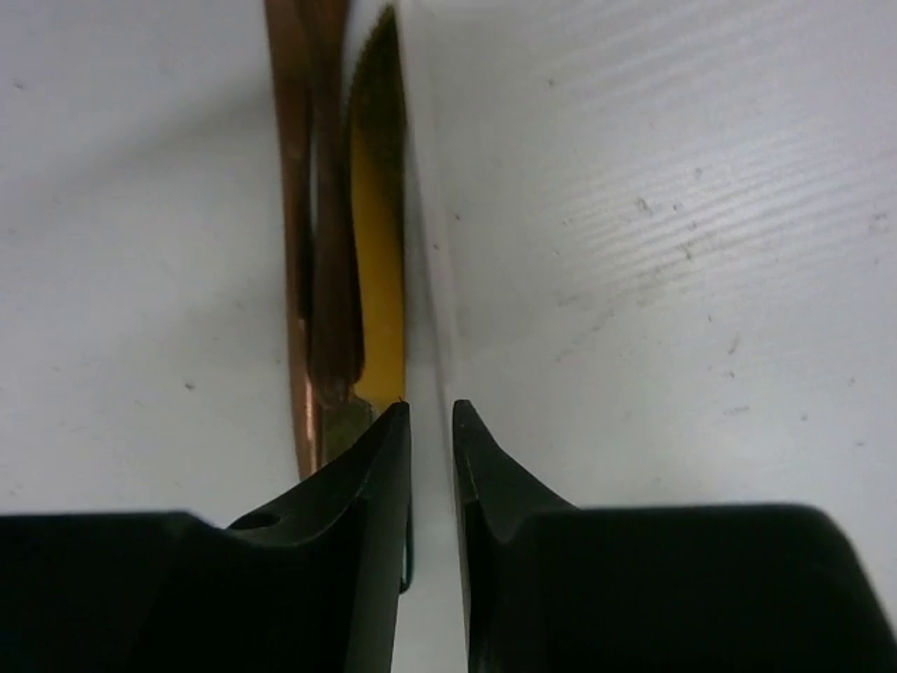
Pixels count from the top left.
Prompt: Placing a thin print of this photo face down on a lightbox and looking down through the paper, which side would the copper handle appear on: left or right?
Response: right

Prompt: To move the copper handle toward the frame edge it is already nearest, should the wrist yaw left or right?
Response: right

